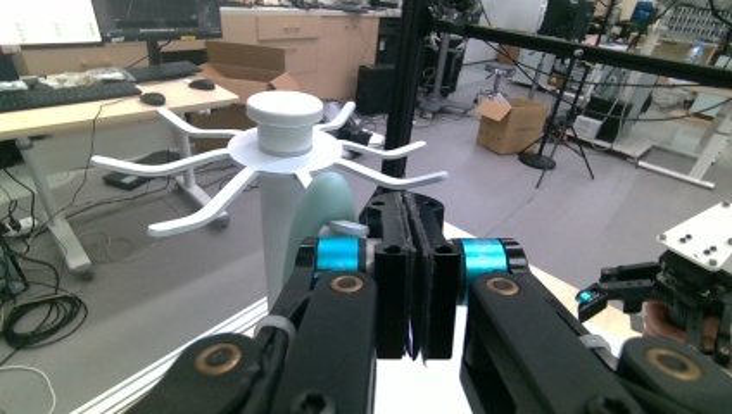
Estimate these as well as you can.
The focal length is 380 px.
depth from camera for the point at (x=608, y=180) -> I'd say 9.1ft.
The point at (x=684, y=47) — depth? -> The depth is 10.9ft.
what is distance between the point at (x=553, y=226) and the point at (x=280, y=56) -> I'd say 6.4ft.
